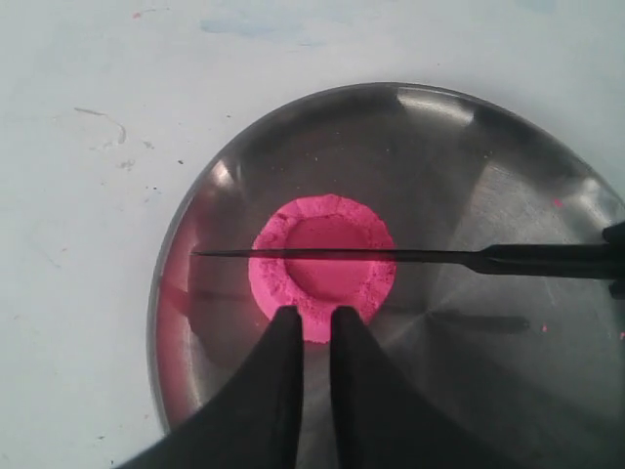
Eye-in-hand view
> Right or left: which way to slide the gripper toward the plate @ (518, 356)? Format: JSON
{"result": "right"}
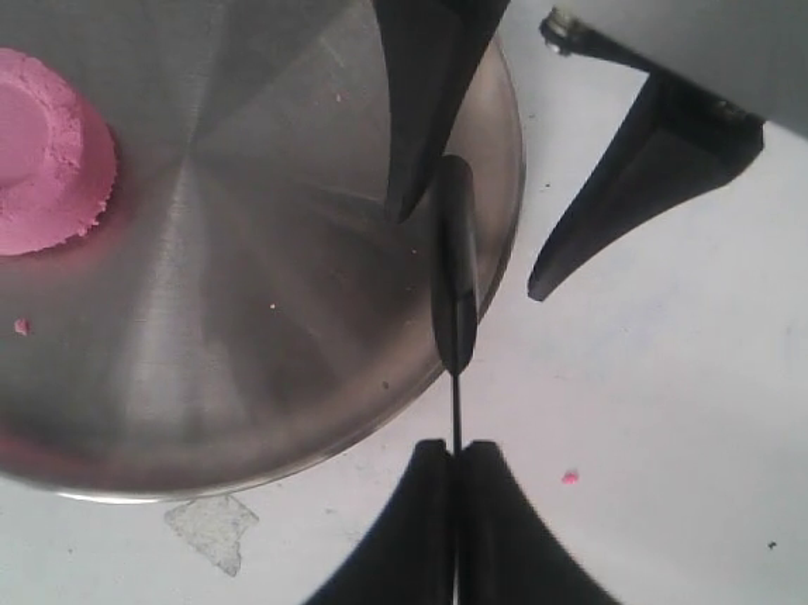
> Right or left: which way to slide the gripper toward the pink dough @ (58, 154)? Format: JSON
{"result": "left"}
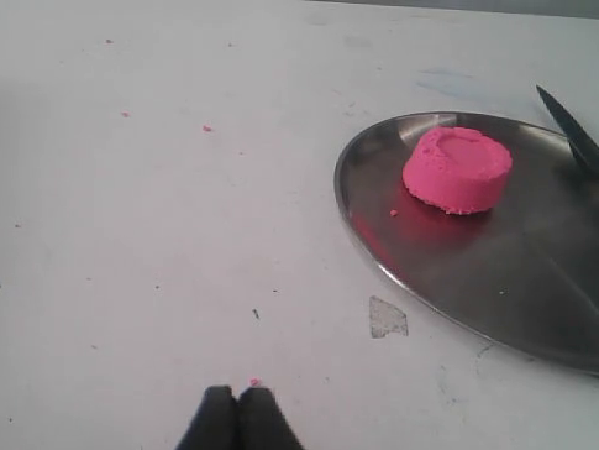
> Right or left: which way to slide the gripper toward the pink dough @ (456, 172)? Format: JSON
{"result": "right"}
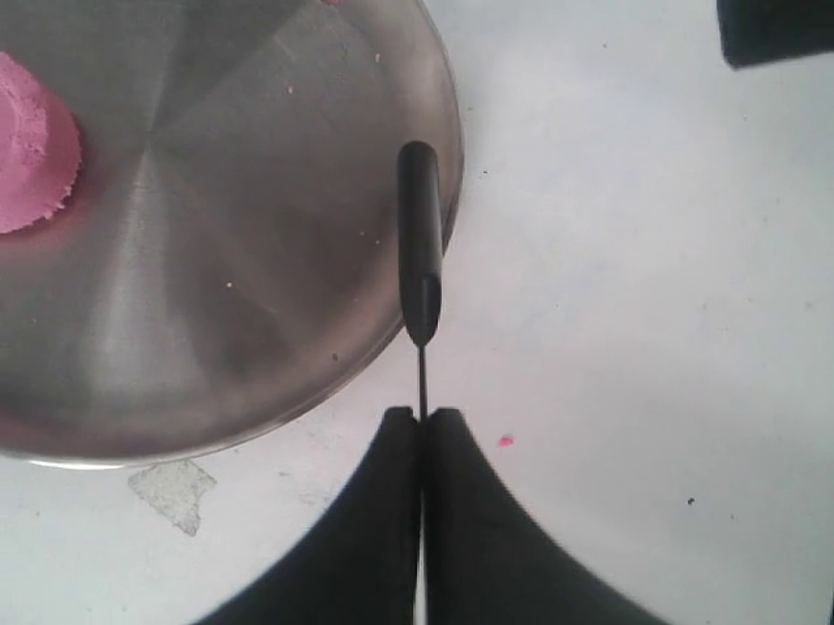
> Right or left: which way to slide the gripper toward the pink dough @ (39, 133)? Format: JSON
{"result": "left"}
